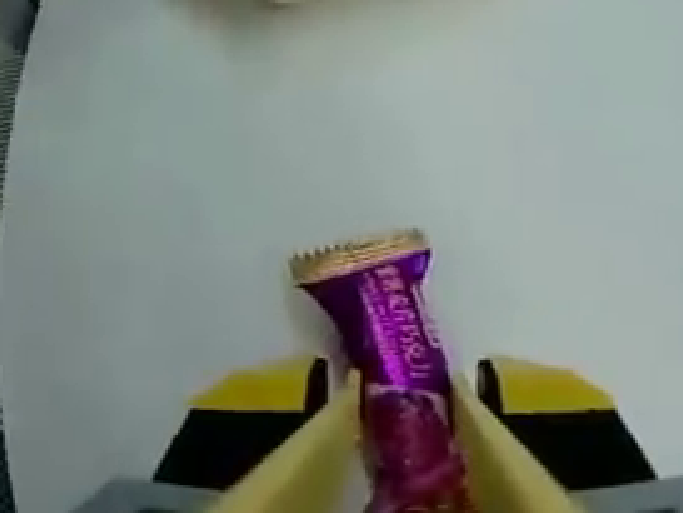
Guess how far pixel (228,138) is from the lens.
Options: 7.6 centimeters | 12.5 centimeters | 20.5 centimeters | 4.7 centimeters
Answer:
20.5 centimeters
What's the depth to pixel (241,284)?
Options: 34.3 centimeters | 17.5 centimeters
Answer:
17.5 centimeters
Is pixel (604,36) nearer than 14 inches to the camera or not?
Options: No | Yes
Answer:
Yes
